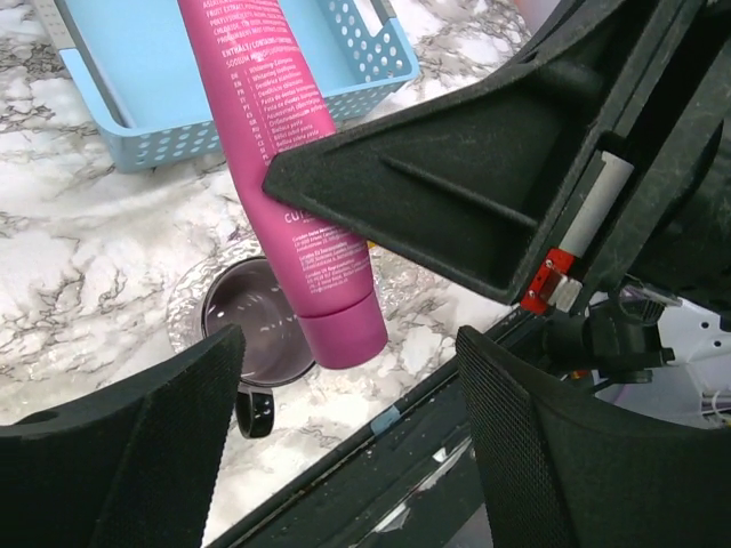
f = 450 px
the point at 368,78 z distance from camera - 0.48 m
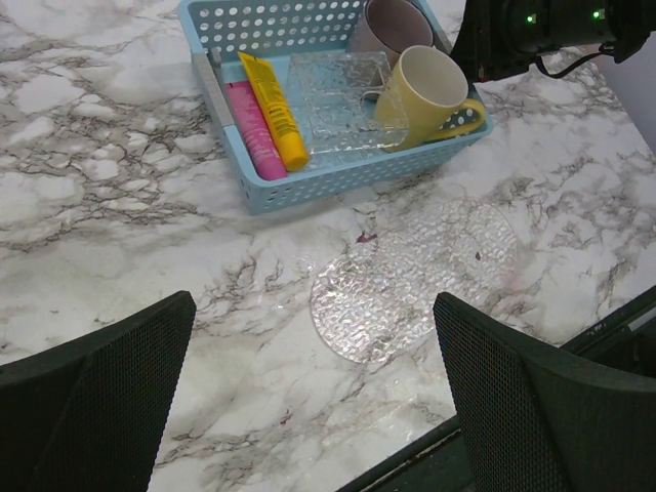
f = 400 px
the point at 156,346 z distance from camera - 0.12 m
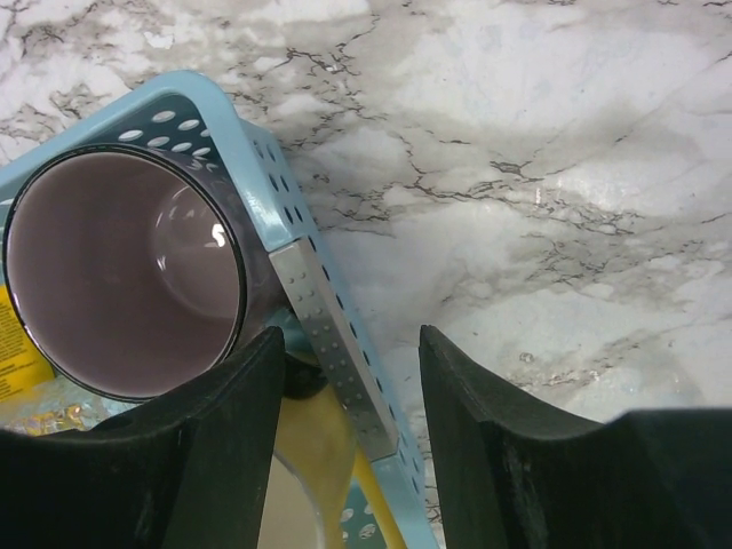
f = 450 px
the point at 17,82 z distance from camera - 0.24 m
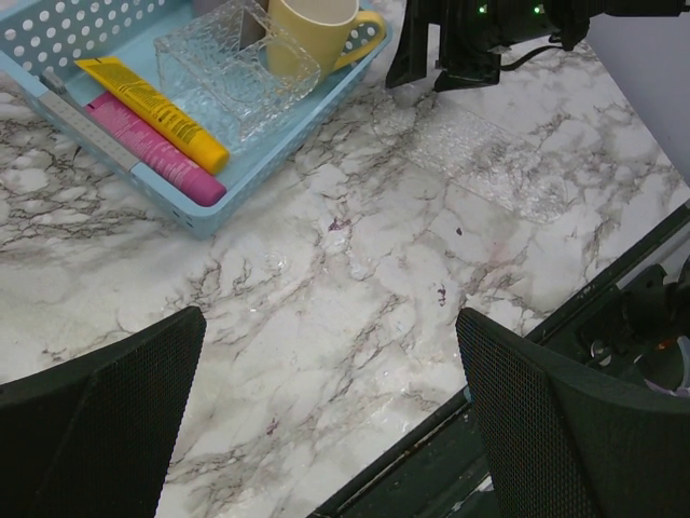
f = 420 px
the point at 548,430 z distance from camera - 0.08 m
